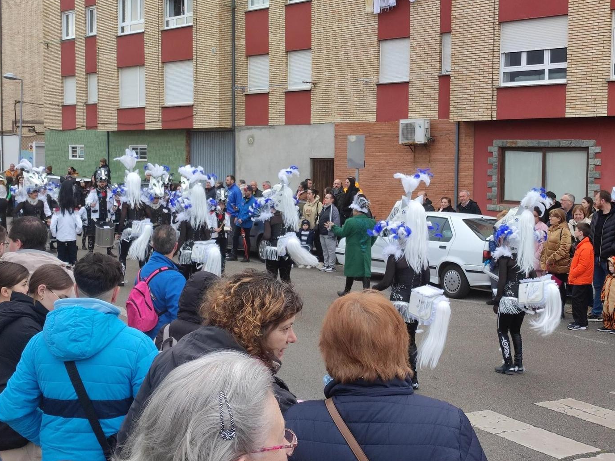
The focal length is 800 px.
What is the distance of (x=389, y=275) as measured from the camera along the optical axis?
9.17 metres

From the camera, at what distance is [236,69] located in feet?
95.9

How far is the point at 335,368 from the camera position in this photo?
9.33 ft

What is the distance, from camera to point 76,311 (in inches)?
136

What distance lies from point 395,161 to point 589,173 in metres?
6.26

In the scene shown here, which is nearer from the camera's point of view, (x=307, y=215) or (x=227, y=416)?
(x=227, y=416)

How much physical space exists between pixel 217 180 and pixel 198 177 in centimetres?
1346

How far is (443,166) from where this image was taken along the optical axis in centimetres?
2241

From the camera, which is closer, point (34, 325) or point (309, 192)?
point (34, 325)

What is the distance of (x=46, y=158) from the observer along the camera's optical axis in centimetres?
3726

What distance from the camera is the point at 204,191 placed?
13.8 meters

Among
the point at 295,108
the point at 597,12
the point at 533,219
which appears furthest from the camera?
the point at 295,108

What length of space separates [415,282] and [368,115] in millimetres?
15810

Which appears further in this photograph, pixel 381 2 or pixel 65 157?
pixel 65 157

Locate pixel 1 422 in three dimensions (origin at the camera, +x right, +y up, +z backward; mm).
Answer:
(-1496, -939, -3956)

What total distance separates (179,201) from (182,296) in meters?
8.76

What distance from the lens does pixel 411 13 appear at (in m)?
23.1

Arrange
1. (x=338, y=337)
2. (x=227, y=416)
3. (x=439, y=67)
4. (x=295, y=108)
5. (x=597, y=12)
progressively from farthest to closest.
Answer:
(x=295, y=108), (x=439, y=67), (x=597, y=12), (x=338, y=337), (x=227, y=416)

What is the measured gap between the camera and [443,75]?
22.5 metres

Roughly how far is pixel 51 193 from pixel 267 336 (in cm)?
1798

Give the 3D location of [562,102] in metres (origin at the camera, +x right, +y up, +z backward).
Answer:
(6.22, 3.11, -19.51)

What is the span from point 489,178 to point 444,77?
3.34 metres

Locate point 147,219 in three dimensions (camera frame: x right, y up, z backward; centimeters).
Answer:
(-303, 22, -1521)
